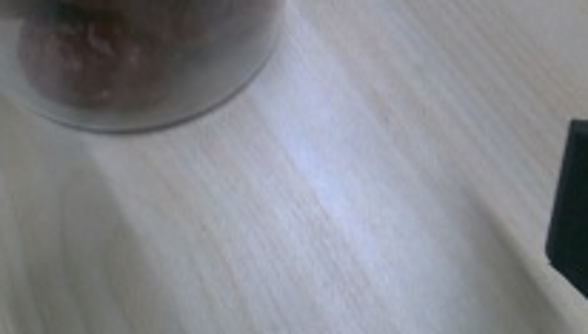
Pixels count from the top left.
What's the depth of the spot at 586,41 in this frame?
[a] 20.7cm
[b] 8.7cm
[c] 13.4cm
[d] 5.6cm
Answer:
[c]
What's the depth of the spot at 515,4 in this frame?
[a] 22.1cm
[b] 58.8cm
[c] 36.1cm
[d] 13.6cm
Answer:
[d]
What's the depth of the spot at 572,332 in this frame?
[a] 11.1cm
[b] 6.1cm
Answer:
[a]
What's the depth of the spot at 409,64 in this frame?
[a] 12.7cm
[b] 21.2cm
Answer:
[a]
